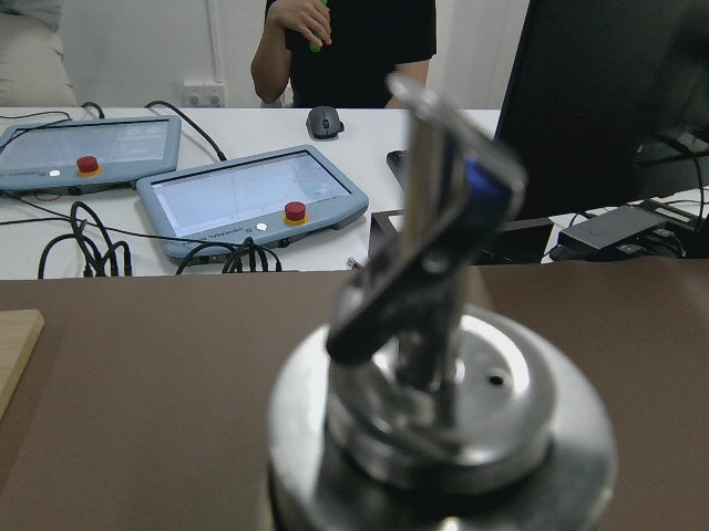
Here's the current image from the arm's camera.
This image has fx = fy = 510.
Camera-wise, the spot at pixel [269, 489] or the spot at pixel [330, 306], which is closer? spot at pixel [269, 489]
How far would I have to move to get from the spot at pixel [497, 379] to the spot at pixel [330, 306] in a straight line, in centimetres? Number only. 30.2
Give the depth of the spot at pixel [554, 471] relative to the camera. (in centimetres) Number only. 15.6
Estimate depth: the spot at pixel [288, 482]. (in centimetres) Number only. 15.5
